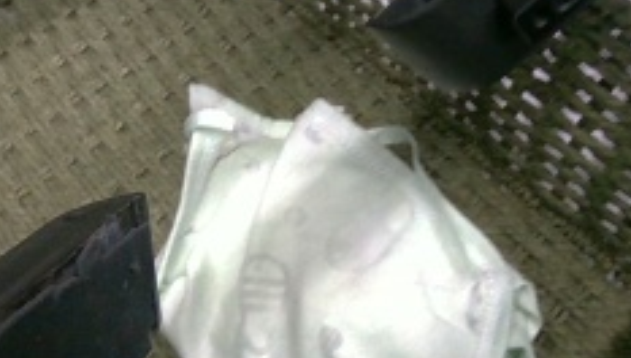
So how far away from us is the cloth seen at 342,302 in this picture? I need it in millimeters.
Approximately 204 mm

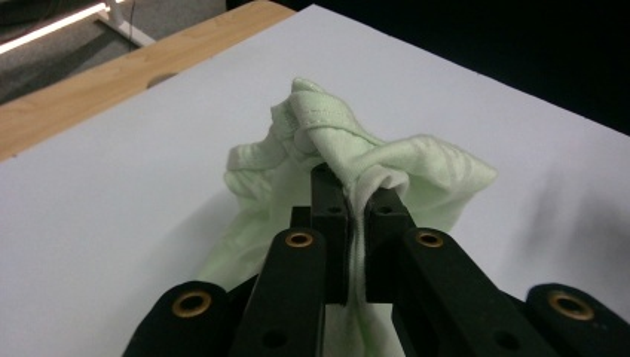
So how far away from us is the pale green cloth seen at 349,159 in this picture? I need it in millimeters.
Approximately 100 mm

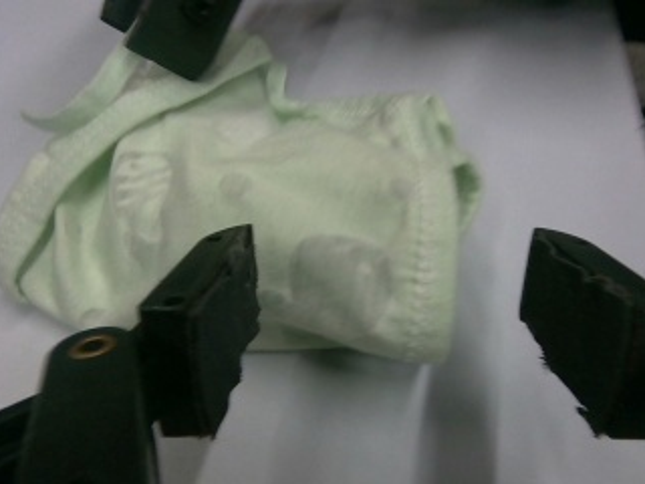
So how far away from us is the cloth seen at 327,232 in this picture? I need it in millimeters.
Approximately 106 mm

